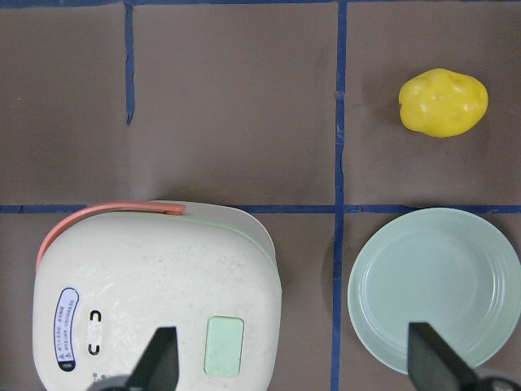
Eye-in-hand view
Operator: How far ahead of your fingertips is the button at <225, 331>, counting only the way the gripper faces?
Robot: 10.6 centimetres.
Operator: Tell me whether the button at <225, 331> is left or right of the end effector.
Robot: Left.
